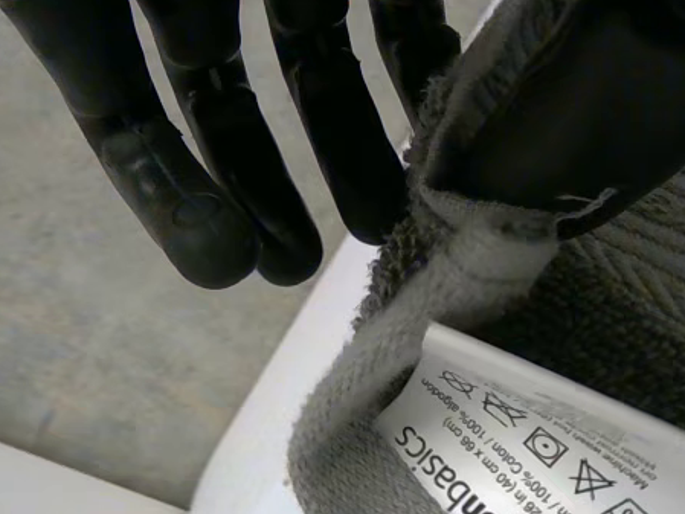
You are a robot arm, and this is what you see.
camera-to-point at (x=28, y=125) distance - 457 mm
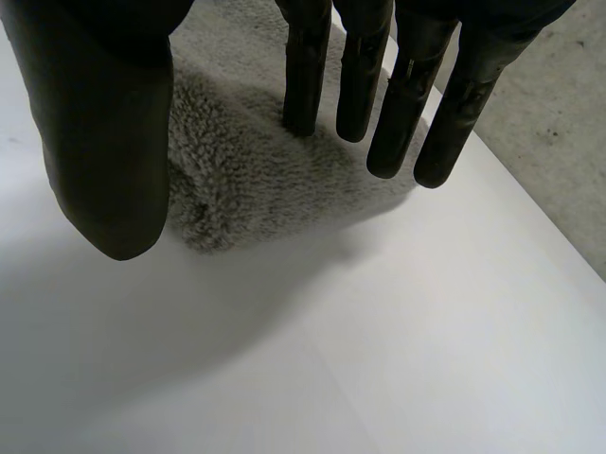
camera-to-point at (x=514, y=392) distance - 214 mm
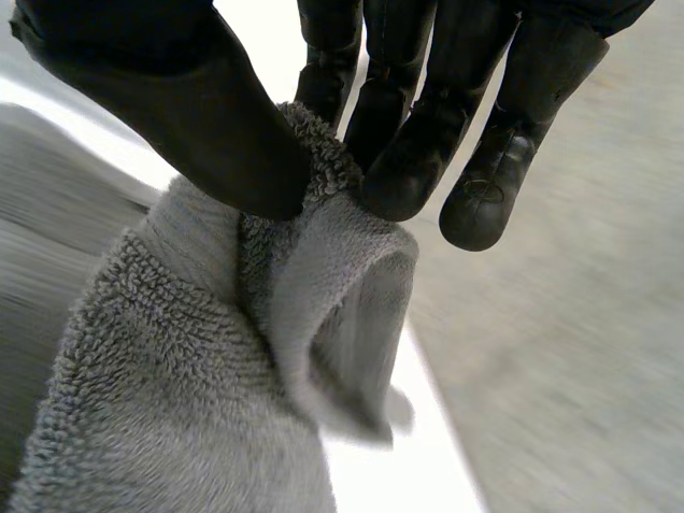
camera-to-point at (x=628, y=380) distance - 491 mm
